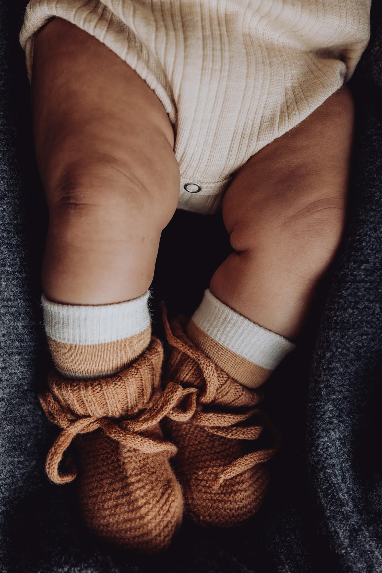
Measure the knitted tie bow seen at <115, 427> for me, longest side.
around 9.1 cm
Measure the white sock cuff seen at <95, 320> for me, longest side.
around 5.9 cm
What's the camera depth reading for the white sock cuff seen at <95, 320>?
around 33.7 cm
